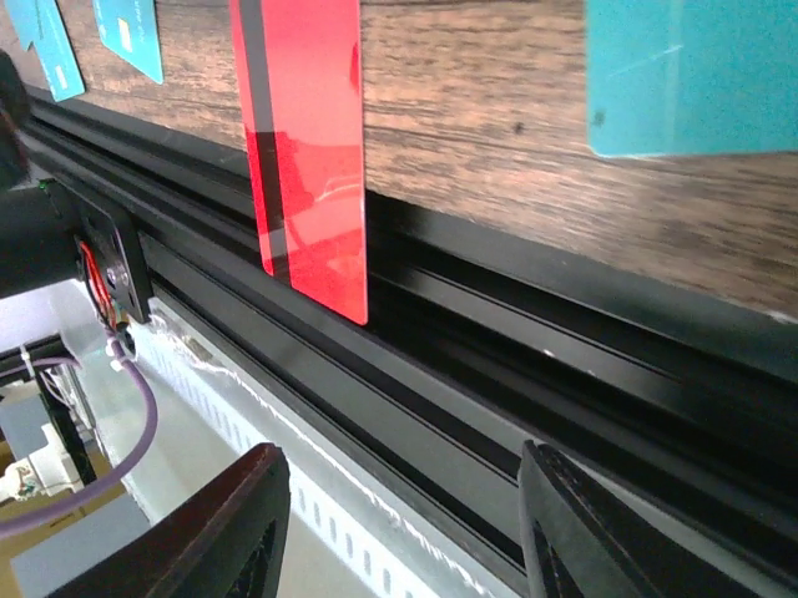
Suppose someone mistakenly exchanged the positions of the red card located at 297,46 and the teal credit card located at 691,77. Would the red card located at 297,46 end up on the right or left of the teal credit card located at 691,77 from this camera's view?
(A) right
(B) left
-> A
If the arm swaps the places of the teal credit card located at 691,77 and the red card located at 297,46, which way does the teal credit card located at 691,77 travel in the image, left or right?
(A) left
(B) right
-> A
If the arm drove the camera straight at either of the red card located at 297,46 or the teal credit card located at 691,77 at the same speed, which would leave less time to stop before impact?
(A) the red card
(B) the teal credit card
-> B
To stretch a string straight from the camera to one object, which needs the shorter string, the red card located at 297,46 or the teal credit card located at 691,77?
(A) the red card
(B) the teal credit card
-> B
